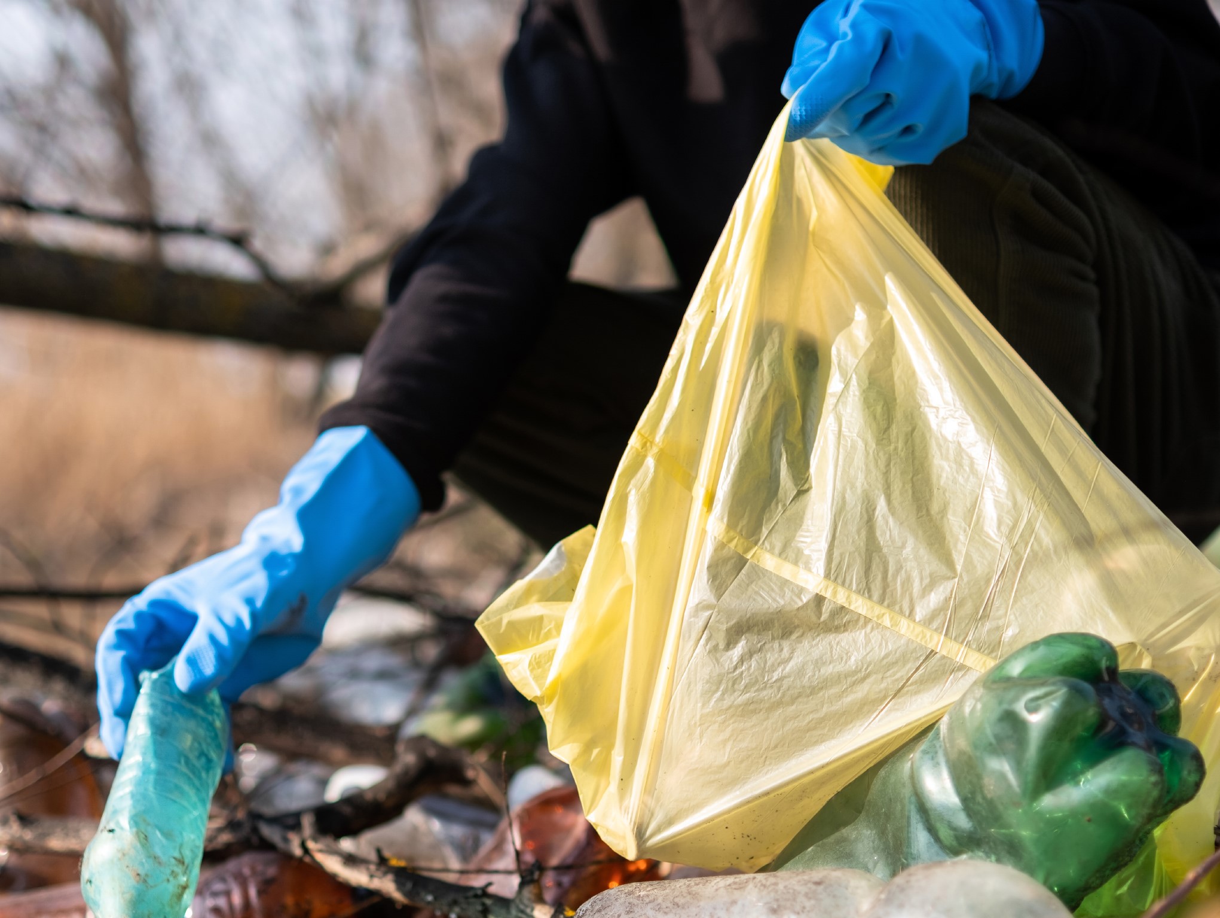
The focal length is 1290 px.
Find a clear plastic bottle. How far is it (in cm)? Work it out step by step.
Position in the image: (156, 805)
Opposite edges: (127, 917), (171, 661)
Size in pixels = √((171 − 127)² + (917 − 661)²) = 260 px
True size ≈ 13.1 cm
Distance = focal length × true size / size in pixels = 1290 × 13.1 / 260 = 65.0 cm
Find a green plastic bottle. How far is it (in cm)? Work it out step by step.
Position in the image: (1021, 777)
Opposite edges: (772, 865), (1179, 725)
Size in pixels = √((1179 − 772)² + (865 − 725)²) = 430 px
True size ≈ 17.6 cm
Distance = focal length × true size / size in pixels = 1290 × 17.6 / 430 = 52.8 cm
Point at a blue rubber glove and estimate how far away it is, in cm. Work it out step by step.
Position in the image: (262, 580)
Opposite edges: (101, 717), (401, 466)
Size in pixels = √((401 − 101)² + (717 − 466)²) = 391 px
True size ≈ 24.1 cm
Distance = focal length × true size / size in pixels = 1290 × 24.1 / 391 = 79.5 cm
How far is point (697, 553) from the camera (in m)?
0.634
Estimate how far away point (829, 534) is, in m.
0.628
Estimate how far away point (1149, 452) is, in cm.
86.2
